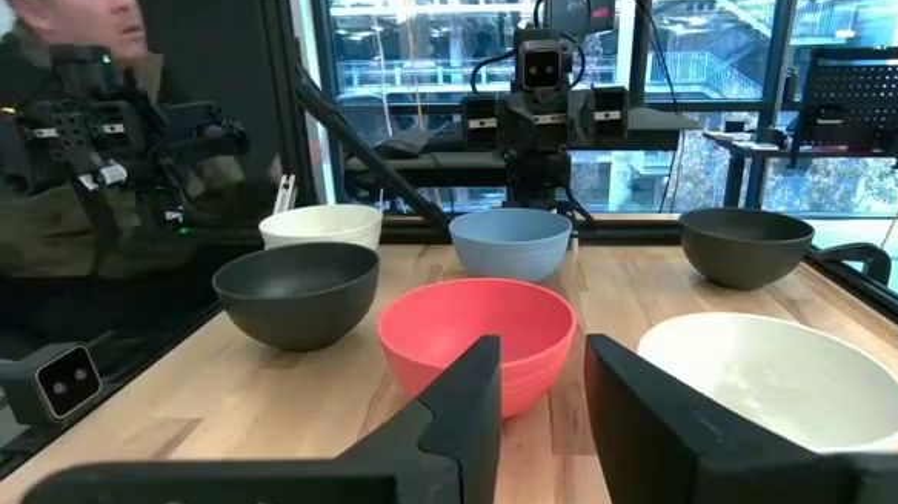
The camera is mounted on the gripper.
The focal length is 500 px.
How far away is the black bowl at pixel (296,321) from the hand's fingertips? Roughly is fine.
Approx. 15 inches

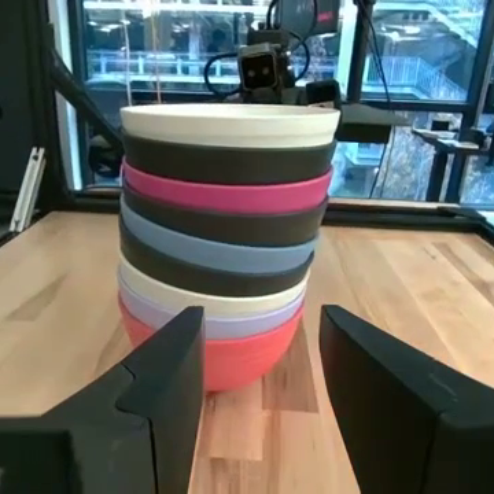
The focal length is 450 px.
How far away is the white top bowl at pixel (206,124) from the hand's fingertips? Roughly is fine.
Approx. 6 inches

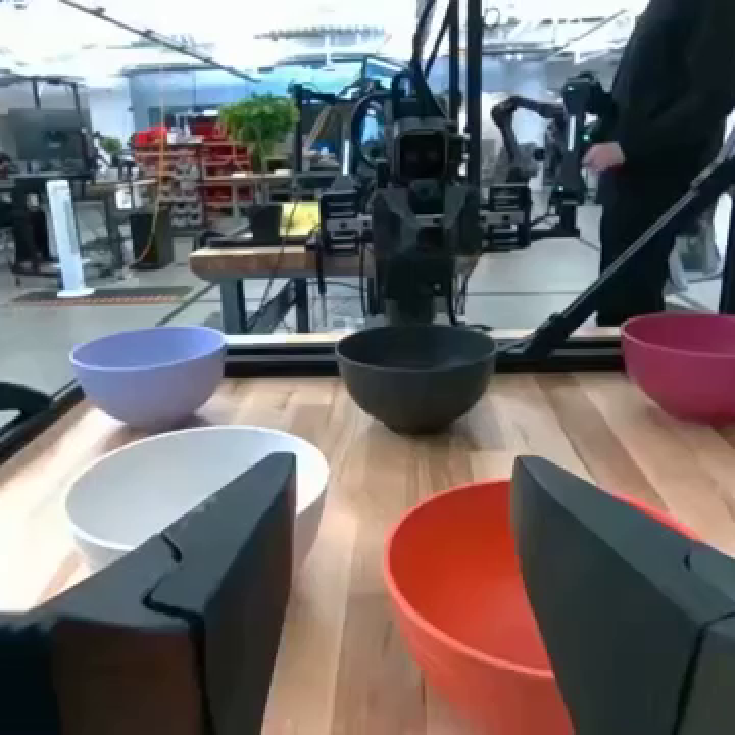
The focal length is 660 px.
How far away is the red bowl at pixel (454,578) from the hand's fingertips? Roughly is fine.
Approx. 11 inches

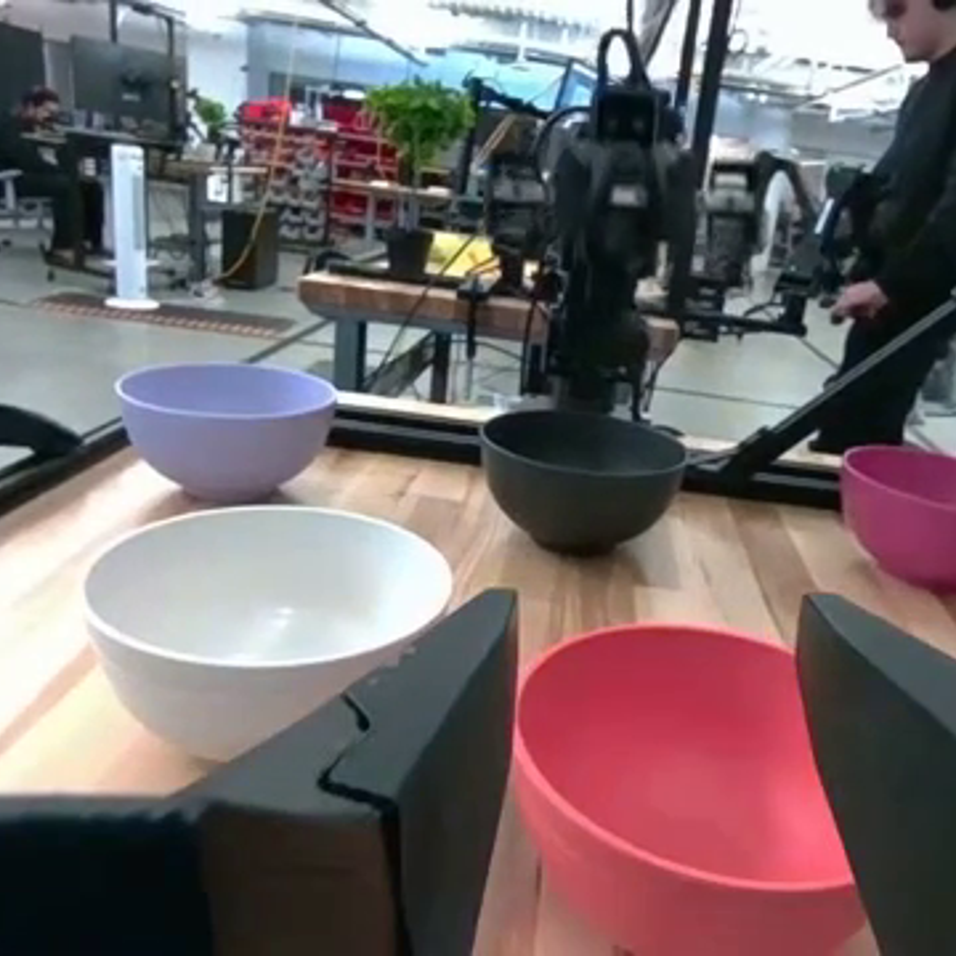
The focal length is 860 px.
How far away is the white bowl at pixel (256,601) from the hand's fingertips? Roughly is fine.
Approx. 15 inches

